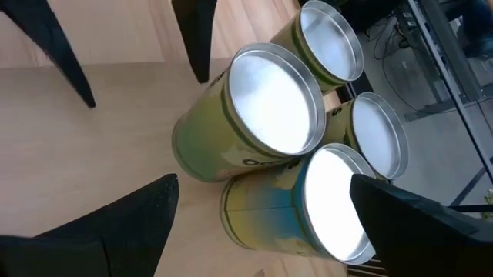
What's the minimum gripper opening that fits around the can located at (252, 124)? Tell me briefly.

Maybe 0.065 meters.

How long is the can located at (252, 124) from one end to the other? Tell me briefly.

Around 0.114 meters long.

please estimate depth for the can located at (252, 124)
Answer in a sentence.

Its depth is about 0.128 meters.

